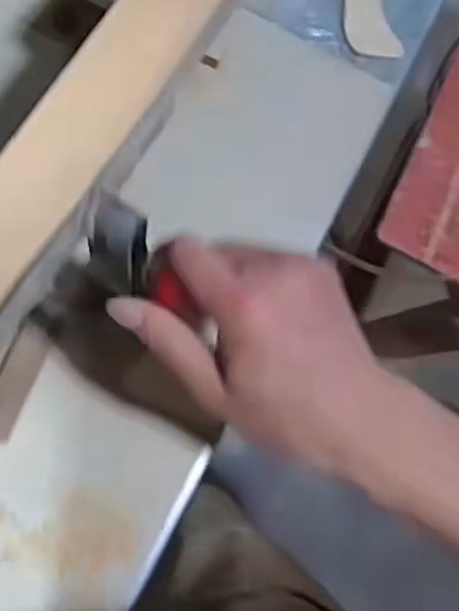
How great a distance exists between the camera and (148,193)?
0.804 metres

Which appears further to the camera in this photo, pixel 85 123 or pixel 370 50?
pixel 370 50

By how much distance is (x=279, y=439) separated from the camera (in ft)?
1.199

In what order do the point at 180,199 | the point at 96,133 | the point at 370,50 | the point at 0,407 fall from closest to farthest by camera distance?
the point at 96,133 < the point at 0,407 < the point at 370,50 < the point at 180,199

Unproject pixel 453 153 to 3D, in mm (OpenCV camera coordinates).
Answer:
(261, -183, 844)

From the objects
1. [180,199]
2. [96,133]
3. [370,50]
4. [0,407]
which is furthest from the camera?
[180,199]

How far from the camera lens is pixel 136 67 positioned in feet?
1.163

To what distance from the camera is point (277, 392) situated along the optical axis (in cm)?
35.7

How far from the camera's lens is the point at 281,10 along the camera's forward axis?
71.4 centimetres

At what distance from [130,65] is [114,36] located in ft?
0.064

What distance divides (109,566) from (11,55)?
0.447 meters

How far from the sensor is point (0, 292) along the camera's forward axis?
33.5 centimetres

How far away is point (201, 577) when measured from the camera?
27.87 inches

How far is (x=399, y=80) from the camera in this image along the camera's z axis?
26.86 inches

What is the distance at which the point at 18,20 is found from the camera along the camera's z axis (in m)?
0.603

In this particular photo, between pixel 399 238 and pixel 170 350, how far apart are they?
19.83 inches

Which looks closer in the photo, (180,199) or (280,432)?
(280,432)

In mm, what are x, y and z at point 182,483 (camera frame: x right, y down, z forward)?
(-41, 138, 592)

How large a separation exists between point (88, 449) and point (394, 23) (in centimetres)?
50.1

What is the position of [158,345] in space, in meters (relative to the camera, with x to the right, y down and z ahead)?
(-0.037, 0.019, 0.365)

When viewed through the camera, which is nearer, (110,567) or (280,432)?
(280,432)

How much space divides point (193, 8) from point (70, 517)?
0.398 meters

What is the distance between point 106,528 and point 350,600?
0.860 metres
